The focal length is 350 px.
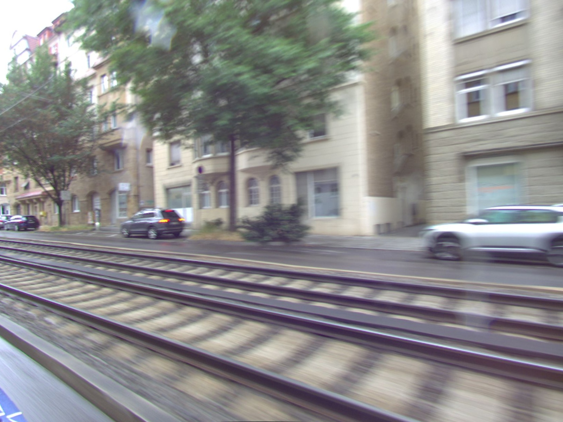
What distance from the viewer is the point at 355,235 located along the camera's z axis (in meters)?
17.2

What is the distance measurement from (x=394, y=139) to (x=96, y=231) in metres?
22.4

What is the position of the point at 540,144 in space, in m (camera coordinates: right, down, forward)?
(9.29, -2.34, 13.11)

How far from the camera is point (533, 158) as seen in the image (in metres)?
13.3

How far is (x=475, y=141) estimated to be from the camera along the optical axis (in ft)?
46.8

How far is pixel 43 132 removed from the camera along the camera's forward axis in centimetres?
2339

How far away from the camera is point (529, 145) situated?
13.3m

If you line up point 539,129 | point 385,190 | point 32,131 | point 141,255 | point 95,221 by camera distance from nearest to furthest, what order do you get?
point 141,255 → point 539,129 → point 385,190 → point 32,131 → point 95,221

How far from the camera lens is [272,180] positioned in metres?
20.4

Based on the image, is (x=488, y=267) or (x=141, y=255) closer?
(x=488, y=267)

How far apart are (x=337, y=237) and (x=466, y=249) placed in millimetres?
7132

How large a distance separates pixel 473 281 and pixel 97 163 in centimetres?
2659

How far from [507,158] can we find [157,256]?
44.0ft

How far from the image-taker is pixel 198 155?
24.2 meters

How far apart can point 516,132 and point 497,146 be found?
74cm

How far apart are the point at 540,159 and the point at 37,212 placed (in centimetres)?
4546

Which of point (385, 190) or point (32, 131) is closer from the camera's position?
point (385, 190)

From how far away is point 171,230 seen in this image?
746 inches

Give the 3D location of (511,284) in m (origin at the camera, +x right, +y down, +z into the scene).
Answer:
(6.05, 1.89, 9.60)

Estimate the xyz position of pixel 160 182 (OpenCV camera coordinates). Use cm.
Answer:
(-906, -210, 2585)

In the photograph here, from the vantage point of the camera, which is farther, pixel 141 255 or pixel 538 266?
pixel 141 255

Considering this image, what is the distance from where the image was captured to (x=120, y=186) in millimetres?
27394

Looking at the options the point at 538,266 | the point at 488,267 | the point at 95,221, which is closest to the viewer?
the point at 538,266
